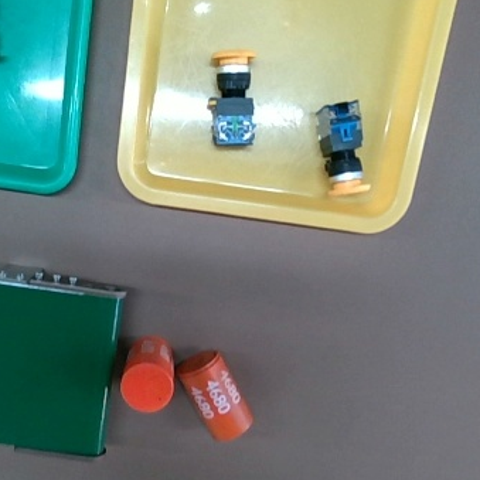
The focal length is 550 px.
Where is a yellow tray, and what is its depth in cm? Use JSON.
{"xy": [286, 20], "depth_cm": 47.7}
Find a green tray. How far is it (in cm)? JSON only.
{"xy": [19, 102], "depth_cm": 49.3}
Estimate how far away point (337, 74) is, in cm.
48.8
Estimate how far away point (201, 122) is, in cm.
49.8
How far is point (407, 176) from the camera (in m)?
0.487
